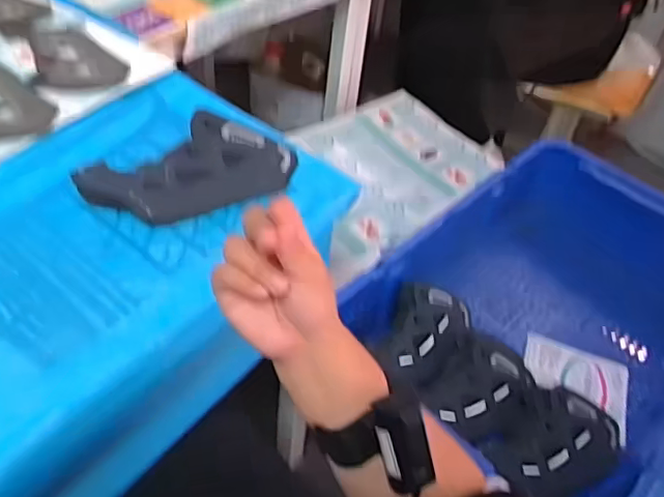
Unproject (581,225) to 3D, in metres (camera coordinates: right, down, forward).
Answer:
(0.506, -0.048, 1.192)

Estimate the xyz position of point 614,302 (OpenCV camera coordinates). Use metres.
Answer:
(0.562, 0.108, 1.173)

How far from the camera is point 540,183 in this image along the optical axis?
1.226m

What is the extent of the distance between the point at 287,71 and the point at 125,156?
1068 millimetres

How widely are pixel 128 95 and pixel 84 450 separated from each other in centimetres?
42.7

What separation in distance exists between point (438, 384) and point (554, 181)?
23.35 inches

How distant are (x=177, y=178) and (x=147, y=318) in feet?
0.544

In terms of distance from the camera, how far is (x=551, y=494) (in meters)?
0.773

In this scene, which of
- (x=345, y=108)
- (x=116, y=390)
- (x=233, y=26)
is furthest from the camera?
(x=345, y=108)

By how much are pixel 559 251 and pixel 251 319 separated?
1.017m

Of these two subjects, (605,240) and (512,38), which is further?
(512,38)

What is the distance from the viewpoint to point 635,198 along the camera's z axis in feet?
3.499

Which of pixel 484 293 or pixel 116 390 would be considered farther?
pixel 484 293

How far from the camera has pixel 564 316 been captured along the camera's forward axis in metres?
1.069

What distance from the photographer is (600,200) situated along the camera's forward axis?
1135mm

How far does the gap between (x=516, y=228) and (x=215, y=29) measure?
2.553ft

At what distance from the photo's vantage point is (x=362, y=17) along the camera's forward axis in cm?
133.8

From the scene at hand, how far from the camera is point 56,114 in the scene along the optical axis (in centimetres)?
67.1

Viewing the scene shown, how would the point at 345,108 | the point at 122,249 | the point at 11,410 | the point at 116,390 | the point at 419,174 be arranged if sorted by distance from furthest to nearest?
the point at 345,108 > the point at 419,174 > the point at 122,249 > the point at 116,390 > the point at 11,410

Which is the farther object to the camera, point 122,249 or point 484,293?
point 484,293

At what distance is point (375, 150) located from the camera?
1.284 metres

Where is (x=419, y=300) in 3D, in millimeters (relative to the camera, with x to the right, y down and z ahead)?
(132, 80, 887)

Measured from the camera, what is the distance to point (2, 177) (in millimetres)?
601
